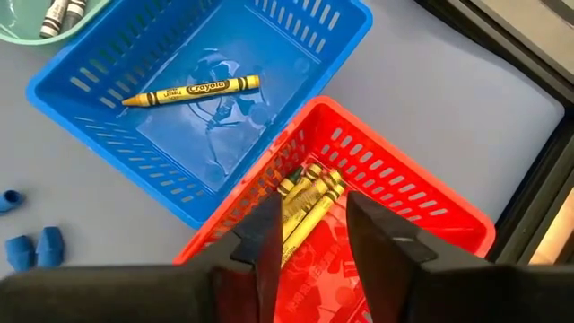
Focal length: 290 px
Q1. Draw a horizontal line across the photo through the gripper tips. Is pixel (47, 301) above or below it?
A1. Below.

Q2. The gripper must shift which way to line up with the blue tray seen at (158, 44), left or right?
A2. Left.

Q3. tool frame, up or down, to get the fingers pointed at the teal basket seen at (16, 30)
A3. Up.

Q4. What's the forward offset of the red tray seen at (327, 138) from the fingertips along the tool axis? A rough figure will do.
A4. 3 in.

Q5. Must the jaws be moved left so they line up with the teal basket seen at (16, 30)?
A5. Yes.

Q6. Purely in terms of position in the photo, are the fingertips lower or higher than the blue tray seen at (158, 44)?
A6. Lower.

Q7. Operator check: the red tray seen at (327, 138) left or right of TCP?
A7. Right.

